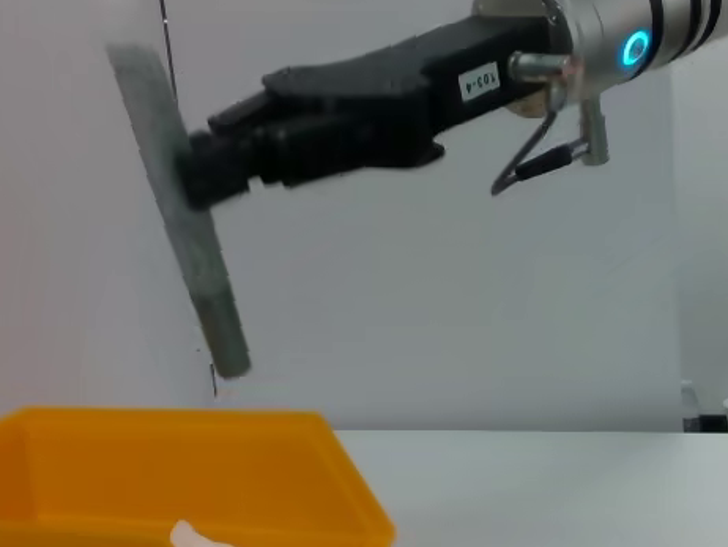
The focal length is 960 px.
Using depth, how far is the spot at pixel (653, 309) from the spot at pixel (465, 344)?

14.9 centimeters

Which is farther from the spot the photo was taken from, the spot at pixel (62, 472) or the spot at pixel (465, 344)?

the spot at pixel (465, 344)

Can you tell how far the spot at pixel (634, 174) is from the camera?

72.6 centimeters

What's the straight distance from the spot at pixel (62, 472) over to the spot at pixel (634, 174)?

45.8 centimeters

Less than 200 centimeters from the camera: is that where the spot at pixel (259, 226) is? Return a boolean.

true

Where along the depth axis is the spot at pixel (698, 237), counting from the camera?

227.9 centimeters

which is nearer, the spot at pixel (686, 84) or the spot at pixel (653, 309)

the spot at pixel (653, 309)

